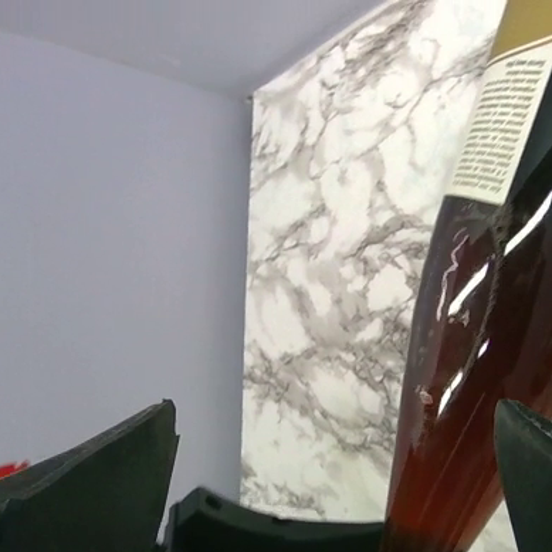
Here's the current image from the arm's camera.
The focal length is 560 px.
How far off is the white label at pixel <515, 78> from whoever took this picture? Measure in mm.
179 millimetres
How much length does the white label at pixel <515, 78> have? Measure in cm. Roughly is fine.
5 centimetres
